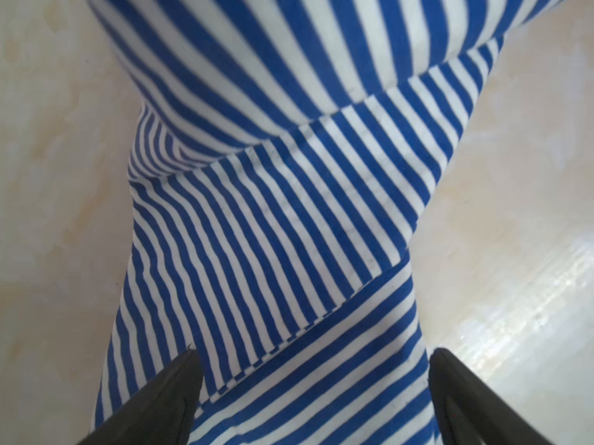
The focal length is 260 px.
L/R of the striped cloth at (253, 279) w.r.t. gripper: left
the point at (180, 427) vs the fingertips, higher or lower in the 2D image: lower
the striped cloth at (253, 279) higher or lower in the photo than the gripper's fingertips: higher
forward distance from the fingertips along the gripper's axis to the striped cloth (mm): 45
